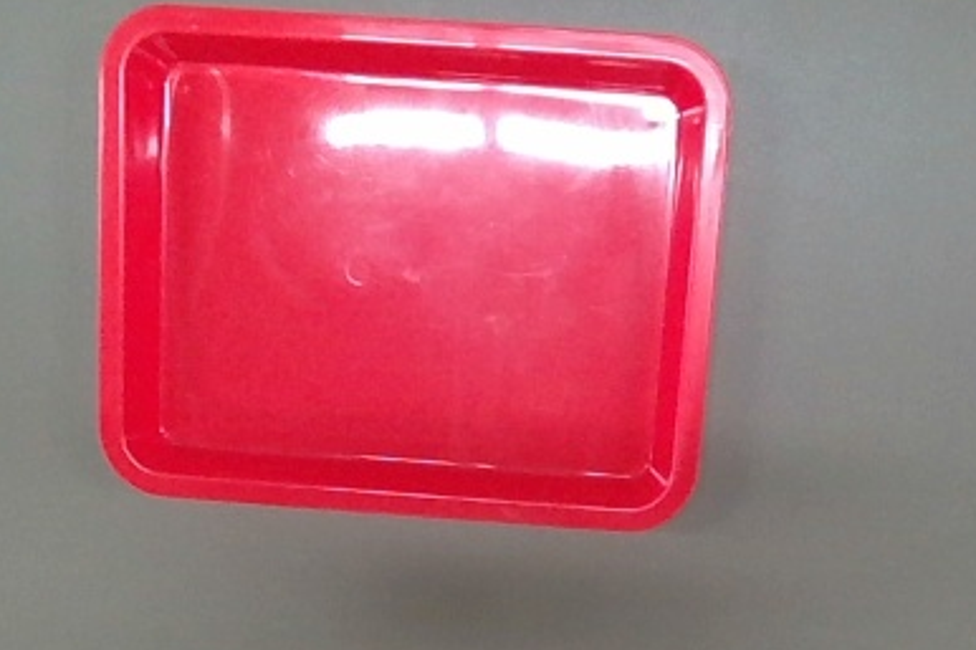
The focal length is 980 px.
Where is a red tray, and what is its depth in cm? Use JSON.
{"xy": [408, 251], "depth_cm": 55.0}
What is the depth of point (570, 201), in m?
0.544
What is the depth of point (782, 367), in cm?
55.6
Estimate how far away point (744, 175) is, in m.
0.540
